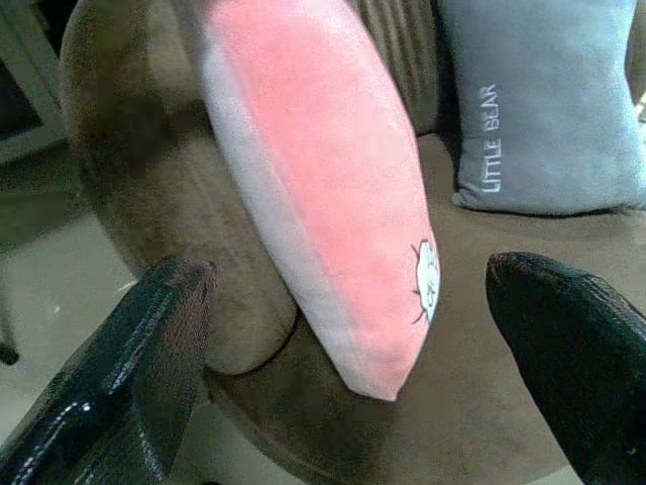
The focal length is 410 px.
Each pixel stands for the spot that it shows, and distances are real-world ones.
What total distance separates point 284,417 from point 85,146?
31.1cm

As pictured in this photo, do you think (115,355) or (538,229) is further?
(538,229)

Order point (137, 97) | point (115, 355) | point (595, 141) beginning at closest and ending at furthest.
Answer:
1. point (115, 355)
2. point (137, 97)
3. point (595, 141)

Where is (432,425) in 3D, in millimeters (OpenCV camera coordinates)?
(104, 178, 389)

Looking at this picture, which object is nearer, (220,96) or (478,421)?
(220,96)

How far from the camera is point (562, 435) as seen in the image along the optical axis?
7.7cm

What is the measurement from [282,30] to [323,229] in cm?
13.6

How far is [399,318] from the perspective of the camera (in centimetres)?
33.6

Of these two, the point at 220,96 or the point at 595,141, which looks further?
the point at 595,141

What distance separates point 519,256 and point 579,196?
49.0 centimetres

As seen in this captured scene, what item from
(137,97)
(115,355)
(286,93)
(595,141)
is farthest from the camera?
(595,141)

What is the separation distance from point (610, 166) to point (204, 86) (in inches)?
18.87

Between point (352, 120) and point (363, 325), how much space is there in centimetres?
16.1

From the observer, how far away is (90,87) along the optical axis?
0.341 metres

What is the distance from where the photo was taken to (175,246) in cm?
33.0

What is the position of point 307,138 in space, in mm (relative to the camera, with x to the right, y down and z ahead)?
(-12, -69, 283)

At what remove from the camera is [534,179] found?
0.508 meters

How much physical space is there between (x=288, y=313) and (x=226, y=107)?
23.0cm

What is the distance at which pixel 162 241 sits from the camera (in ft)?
1.077

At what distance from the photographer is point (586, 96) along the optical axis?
1.589 feet

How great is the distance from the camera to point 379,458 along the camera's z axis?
385mm

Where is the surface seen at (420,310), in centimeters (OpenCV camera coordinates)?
(8.1, 6.0, 34.2)

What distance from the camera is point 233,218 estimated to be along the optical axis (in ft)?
1.164
